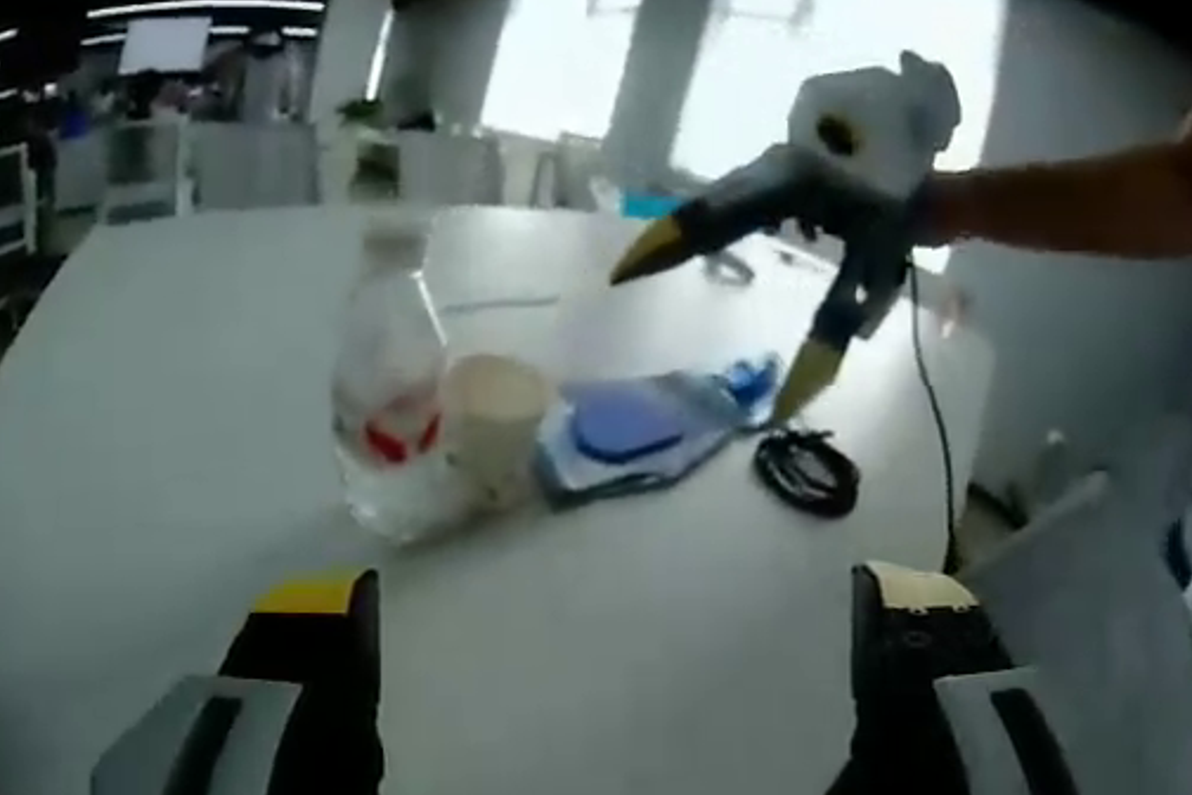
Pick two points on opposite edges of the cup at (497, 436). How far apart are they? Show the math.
Physical span ≈ 9.7 cm
Edges: (497, 356), (497, 507)
Apparent span = 507 - 356 = 151 px
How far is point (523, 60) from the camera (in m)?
3.71
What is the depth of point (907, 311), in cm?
140.1
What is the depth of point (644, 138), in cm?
305.8
